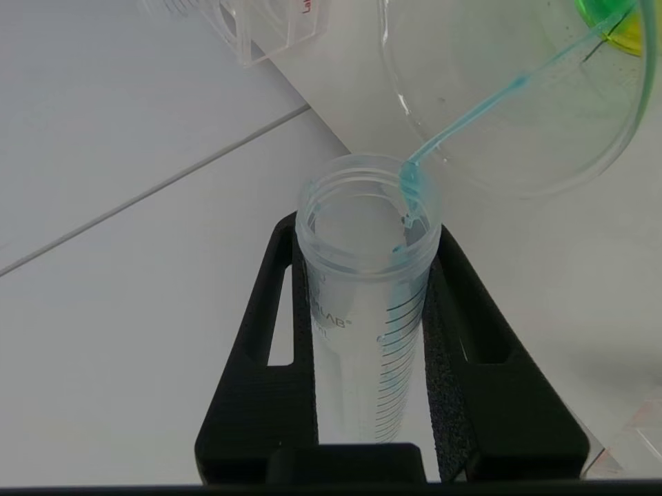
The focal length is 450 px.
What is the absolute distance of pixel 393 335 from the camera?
0.117m

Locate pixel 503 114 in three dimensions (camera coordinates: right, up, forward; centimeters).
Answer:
(10.3, 8.1, 26.7)

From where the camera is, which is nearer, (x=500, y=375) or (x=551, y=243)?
(x=500, y=375)

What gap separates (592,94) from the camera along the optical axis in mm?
211

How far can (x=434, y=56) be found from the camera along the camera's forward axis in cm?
26.3

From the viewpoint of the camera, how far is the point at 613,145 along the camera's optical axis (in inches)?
8.64

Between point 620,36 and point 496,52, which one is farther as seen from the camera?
point 496,52

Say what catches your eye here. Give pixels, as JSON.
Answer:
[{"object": "beaker", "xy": [525, 158]}, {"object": "clear graduated test tube", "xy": [367, 275]}, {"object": "thin blue stream", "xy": [477, 111]}]

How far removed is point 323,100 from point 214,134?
0.339 feet

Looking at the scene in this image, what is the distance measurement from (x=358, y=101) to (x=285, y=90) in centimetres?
11.5

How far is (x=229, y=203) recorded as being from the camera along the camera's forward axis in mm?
383

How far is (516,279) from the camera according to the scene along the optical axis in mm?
348

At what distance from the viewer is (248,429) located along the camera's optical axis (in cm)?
6.8

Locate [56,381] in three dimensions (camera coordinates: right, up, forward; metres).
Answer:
(-0.195, -0.095, 0.313)

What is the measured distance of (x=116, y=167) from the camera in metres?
0.373

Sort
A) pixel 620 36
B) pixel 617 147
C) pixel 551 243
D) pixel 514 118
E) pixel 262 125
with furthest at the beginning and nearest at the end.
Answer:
pixel 262 125
pixel 551 243
pixel 514 118
pixel 617 147
pixel 620 36

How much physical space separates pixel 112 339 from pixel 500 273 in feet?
1.004

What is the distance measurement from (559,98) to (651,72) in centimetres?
4.9
